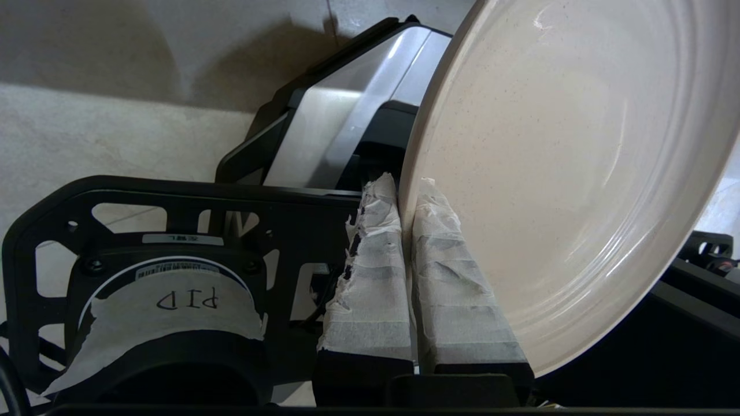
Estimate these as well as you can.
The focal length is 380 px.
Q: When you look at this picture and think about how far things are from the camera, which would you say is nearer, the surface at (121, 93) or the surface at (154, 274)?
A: The surface at (154, 274).
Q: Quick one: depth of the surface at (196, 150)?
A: Around 632mm.
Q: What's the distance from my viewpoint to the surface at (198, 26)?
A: Around 550mm.
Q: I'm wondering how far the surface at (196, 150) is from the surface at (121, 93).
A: Around 131mm.
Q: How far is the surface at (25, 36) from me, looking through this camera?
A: Around 482mm.
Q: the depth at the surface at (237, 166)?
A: Around 451mm.
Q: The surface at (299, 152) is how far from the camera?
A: Around 448mm.
